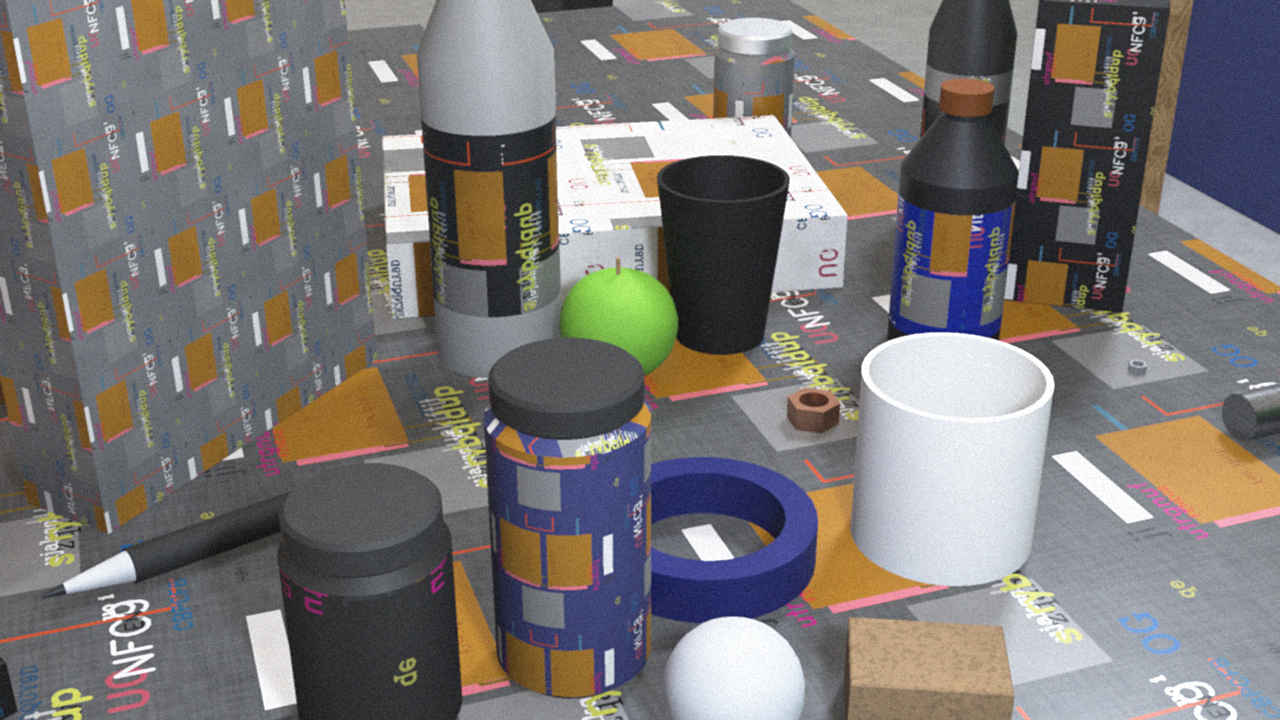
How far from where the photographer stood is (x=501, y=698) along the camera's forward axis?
65.7 cm

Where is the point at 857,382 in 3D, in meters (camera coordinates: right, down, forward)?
(0.127, 0.013, 0.907)

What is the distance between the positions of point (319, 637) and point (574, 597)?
102 millimetres

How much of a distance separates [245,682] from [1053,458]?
433 mm

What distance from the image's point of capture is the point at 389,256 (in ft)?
3.159

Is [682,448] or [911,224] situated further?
[911,224]

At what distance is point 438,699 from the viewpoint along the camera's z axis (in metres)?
0.619

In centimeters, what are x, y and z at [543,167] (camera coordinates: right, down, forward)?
(-5.4, -10.8, 86.9)

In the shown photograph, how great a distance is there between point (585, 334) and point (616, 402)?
283mm

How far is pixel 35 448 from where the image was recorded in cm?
76.8

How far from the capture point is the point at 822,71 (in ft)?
4.768

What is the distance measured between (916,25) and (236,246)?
3.957 metres

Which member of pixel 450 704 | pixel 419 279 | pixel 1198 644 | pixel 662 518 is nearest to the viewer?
pixel 450 704

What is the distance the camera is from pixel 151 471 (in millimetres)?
784

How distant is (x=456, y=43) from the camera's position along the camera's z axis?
0.828 meters

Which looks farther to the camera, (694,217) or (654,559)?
(694,217)

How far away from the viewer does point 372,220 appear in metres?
1.130
